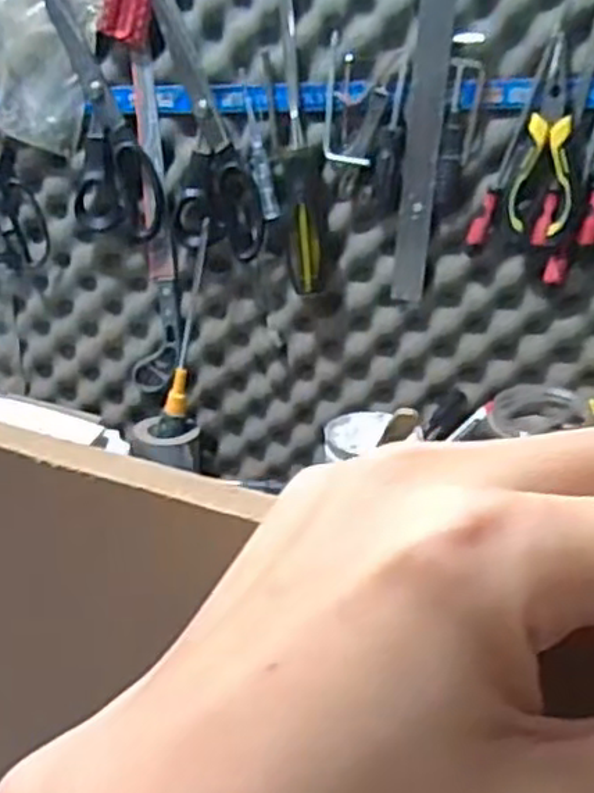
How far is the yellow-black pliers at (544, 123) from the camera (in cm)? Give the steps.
Edge pixels: (560, 30), (527, 237)
Real size across the view ~ 16.2 cm
Size in pixels = sqrt((560 - 527)**2 + (237 - 30)**2) = 210 px
Focal length ~ 860 px
Depth = focal length * real size / size in pixels = 860 * 16.2 / 210 = 66.3 cm
